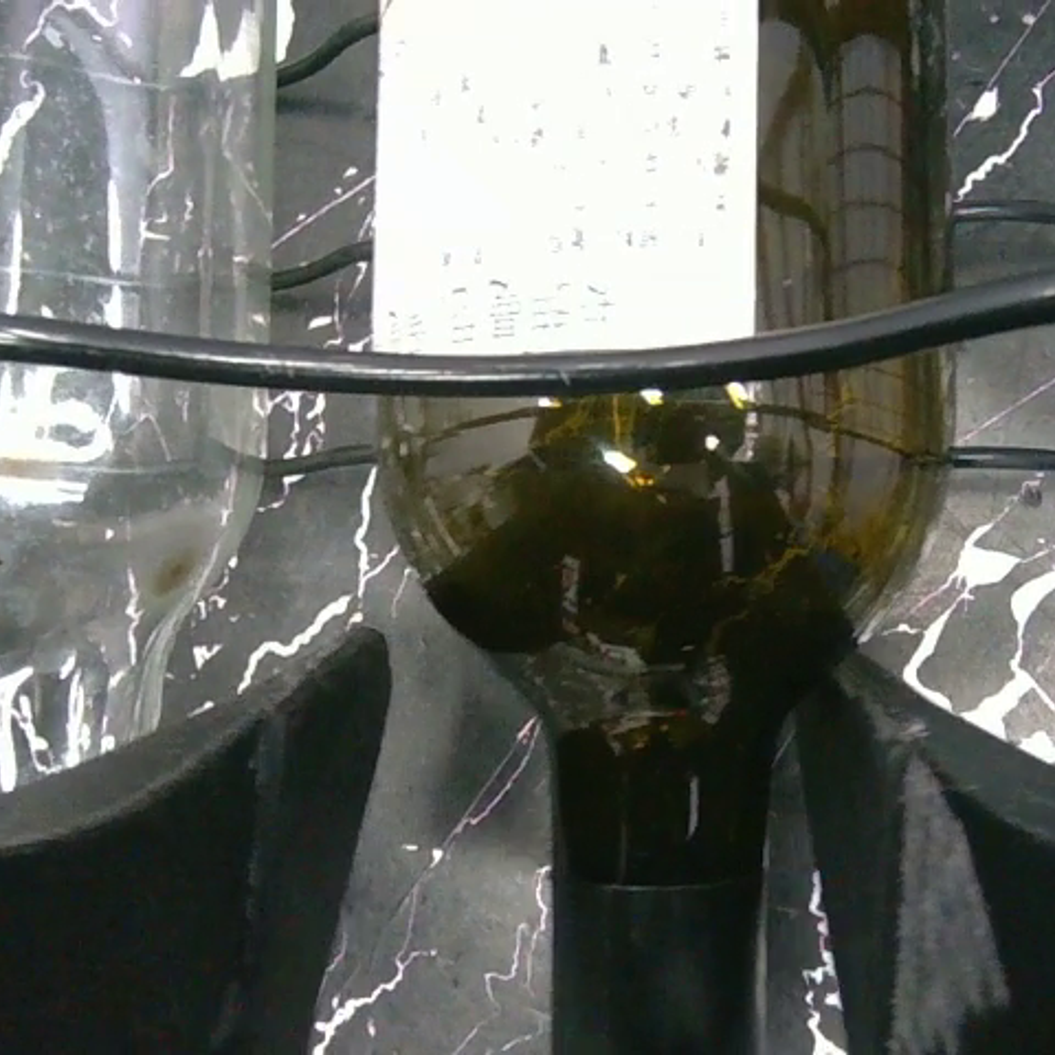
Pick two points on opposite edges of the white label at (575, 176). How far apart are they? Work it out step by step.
True size ≈ 4.2 cm
Opposite edges: (376, 176), (754, 176)
Size in pixels = 754 - 376 = 378 px
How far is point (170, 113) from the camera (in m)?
0.134
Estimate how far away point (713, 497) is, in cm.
10.0
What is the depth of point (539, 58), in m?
0.097
